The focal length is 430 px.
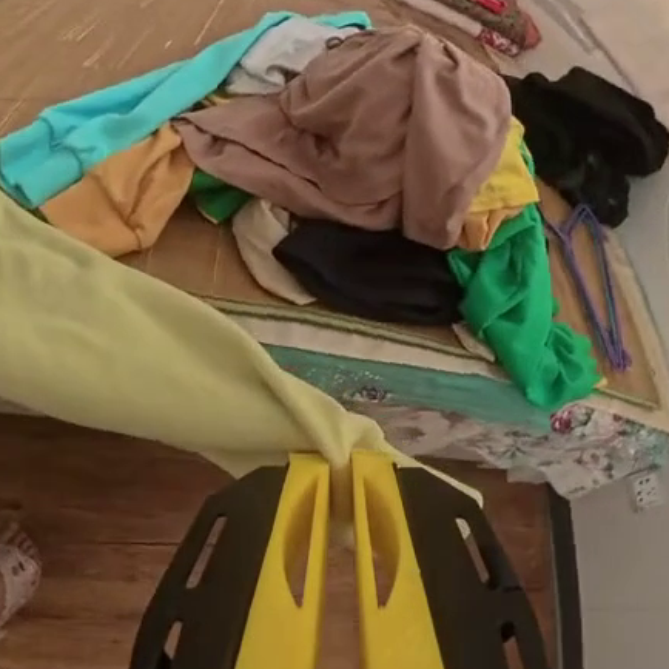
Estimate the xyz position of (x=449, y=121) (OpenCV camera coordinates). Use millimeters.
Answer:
(111, -218, 415)

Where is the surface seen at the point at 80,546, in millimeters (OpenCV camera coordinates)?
(-548, 416, 752)

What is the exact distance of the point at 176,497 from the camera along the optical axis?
88.5 centimetres

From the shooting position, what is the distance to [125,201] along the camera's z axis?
0.424 meters

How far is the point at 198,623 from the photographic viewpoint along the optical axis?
0.060m

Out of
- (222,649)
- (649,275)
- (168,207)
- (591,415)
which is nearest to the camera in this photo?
(222,649)

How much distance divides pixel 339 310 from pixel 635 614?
3.887 feet

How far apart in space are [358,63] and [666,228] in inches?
37.71

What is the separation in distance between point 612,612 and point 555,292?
96.1 cm

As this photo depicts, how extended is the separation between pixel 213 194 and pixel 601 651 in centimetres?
145.7

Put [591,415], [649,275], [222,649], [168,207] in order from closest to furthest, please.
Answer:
[222,649] → [168,207] → [591,415] → [649,275]

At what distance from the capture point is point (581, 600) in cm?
102.8

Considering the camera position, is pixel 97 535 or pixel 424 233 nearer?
pixel 424 233

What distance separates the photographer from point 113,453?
87.8cm

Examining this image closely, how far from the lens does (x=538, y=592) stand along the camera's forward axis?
1.101m

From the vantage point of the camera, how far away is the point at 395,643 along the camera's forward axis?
5.8 cm

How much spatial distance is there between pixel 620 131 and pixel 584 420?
69.5cm

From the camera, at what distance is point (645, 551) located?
36.28 inches

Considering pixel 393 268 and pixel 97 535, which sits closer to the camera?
pixel 393 268

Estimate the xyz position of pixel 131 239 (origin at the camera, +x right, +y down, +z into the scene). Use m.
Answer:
(-0.205, -0.106, 0.428)

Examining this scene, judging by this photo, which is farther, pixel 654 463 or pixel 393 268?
pixel 654 463

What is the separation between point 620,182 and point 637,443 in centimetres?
65.0

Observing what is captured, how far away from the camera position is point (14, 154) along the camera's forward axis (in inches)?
16.13
